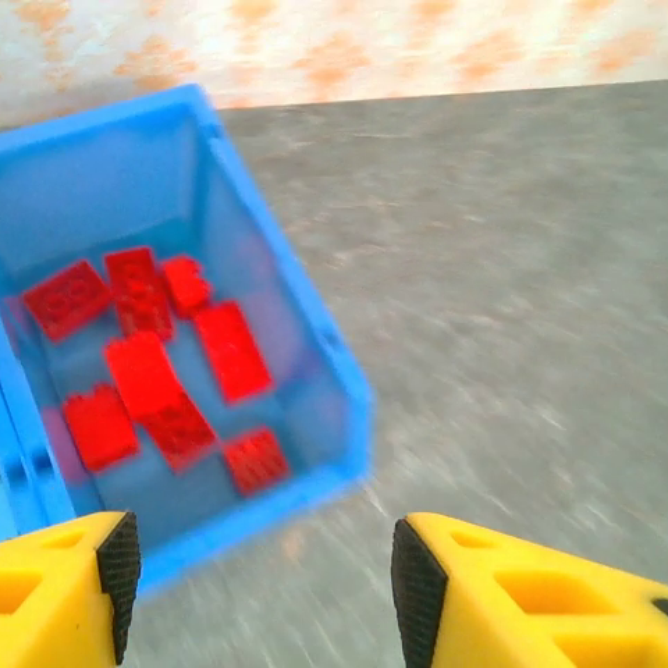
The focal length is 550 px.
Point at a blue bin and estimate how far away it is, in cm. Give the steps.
Pixel: (41, 198)
Edge pixels: (90, 112), (235, 542)
Size in the image = sqrt((235 - 90)^2 + (542 - 112)^2) = 454 px
True size: about 24.3 cm
Distance from the camera = focal length * true size / size in the image = 550 * 24.3 / 454 = 29.4 cm
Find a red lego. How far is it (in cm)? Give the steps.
Pixel: (73, 298)
Edge pixels: (35, 321), (100, 278)
Size in the image = sqrt((100 - 35)^2 + (321 - 278)^2) = 78 px
True size: about 4.9 cm
Distance from the camera = focal length * true size / size in the image = 550 * 4.9 / 78 = 34.6 cm
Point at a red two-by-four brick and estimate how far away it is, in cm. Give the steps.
Pixel: (96, 418)
Edge pixels: (87, 395), (115, 462)
Size in the image = sqrt((115 - 87)^2 + (462 - 395)^2) = 73 px
True size: about 4.2 cm
Distance from the camera = focal length * true size / size in the image = 550 * 4.2 / 73 = 31.6 cm
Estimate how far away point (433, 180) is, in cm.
46.1
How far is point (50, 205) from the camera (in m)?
0.33
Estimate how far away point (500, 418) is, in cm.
38.6
